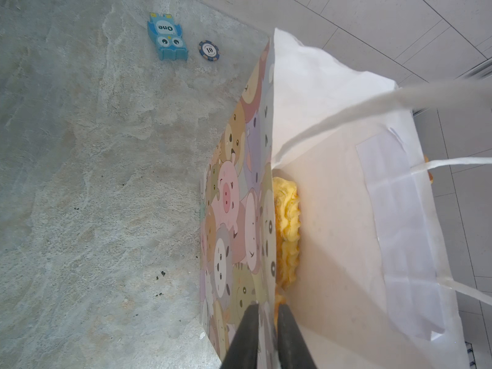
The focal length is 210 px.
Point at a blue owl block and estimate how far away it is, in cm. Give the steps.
Pixel: (164, 31)
Edges: (152, 40), (181, 32)
Apparent span = √((181 − 152)² + (40 − 32)²) = 30 px
Actual span ≈ 5.1 cm
Distance from the camera = focal length × actual span ÷ apparent span = 210 × 5.1 ÷ 30 = 35.7 cm
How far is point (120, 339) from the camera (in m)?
0.256
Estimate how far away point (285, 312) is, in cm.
8.5
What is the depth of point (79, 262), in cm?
25.4
